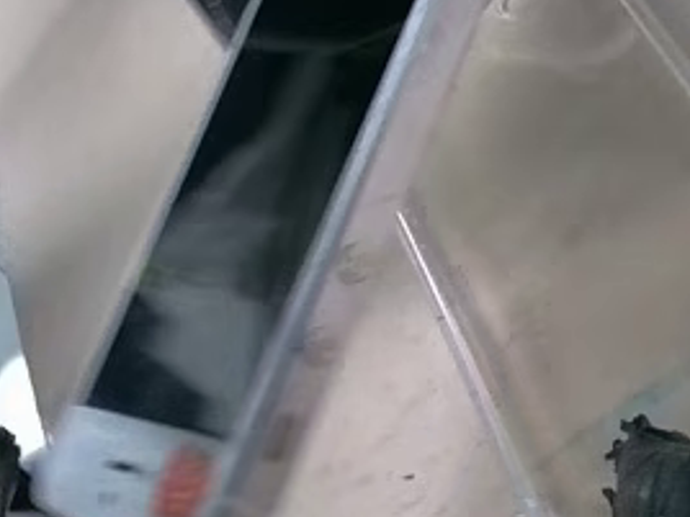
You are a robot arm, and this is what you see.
[INFO] the spot at pixel x=626, y=186 camera range: 18.4 cm
[INFO] the spot at pixel x=117, y=122 camera range: 27.0 cm
[INFO] the spot at pixel x=629, y=369 camera range: 17.3 cm
[INFO] the spot at pixel x=251, y=73 camera range: 14.7 cm
[INFO] the spot at pixel x=678, y=3 camera range: 19.1 cm
[INFO] the spot at pixel x=500, y=482 camera range: 18.0 cm
[INFO] the spot at pixel x=500, y=482 / the spot at pixel x=117, y=122 distance: 14.7 cm
[INFO] the spot at pixel x=251, y=73 / the spot at pixel x=629, y=369 distance: 7.9 cm
